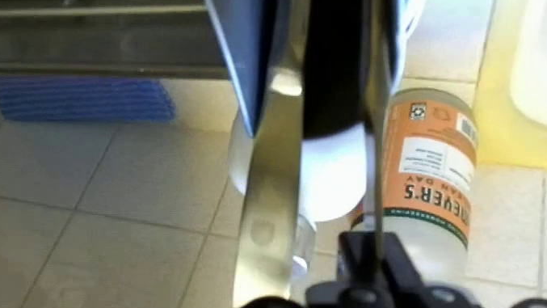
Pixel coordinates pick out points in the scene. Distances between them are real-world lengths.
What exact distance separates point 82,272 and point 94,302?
2.7 centimetres

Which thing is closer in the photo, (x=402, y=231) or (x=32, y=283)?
(x=402, y=231)

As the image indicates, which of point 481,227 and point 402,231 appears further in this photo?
point 481,227

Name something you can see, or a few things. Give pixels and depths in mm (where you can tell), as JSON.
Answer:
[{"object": "thin metal knife", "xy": [379, 155]}, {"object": "dark utensil caddy", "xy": [229, 10]}, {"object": "soap bottle", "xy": [430, 164], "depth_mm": 341}]

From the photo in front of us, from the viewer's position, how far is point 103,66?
26.8 centimetres

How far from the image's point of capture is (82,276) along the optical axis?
39.9 cm

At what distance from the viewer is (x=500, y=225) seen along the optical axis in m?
0.391

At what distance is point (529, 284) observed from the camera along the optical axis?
1.192 ft

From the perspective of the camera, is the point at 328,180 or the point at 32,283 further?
the point at 32,283

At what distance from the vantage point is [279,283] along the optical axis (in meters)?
0.159

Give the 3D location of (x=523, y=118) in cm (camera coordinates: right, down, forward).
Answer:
(16.5, -2.3, 39.9)

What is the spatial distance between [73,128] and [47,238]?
0.106 meters

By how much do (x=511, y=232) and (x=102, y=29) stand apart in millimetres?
279

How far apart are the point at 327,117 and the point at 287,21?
3.3 centimetres

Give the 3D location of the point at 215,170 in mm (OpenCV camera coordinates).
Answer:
(-44, 13, 442)

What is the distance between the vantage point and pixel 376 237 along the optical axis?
0.517 feet

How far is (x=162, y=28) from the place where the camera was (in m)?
0.279

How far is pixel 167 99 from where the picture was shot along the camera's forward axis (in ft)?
1.489
